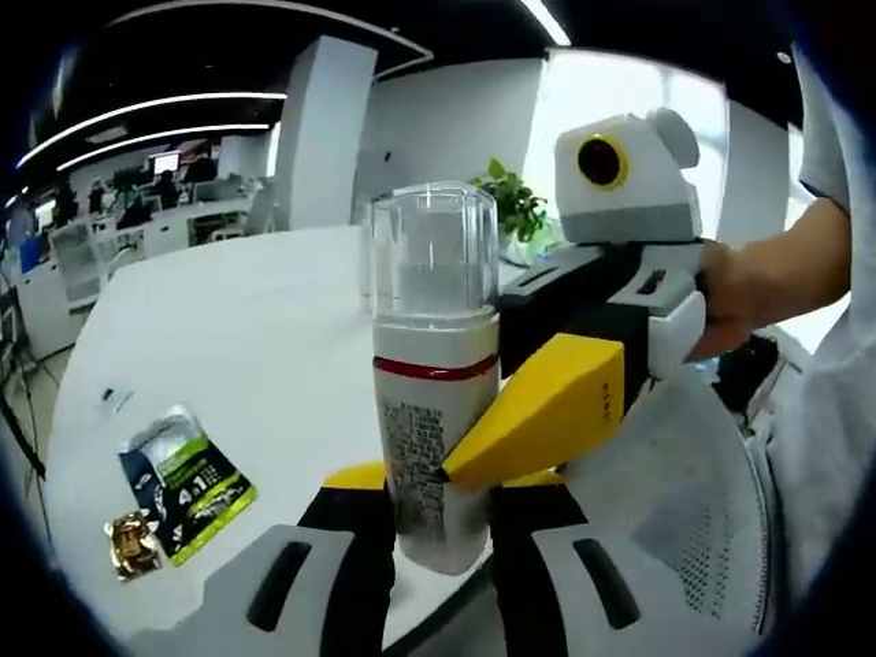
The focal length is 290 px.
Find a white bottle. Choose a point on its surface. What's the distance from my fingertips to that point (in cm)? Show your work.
Where the fingertips would meet: pixel (437, 440), depth: about 12.4 cm
White bottle: pixel (435, 242), depth: about 5.7 cm
Forward = object depth - fingertip depth = 5.7 - 12.4 = -6.7 cm
Right of the fingertips: about 0.1 cm
Down from the fingertips: about -6.8 cm
Distance = sqrt(forward^2 + right^2 + down^2) = sqrt((-6.7)^2 + 0.1^2 + (-6.8)^2) = 9.5 cm
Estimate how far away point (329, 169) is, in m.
2.469
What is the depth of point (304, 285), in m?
0.557
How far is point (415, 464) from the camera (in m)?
0.068
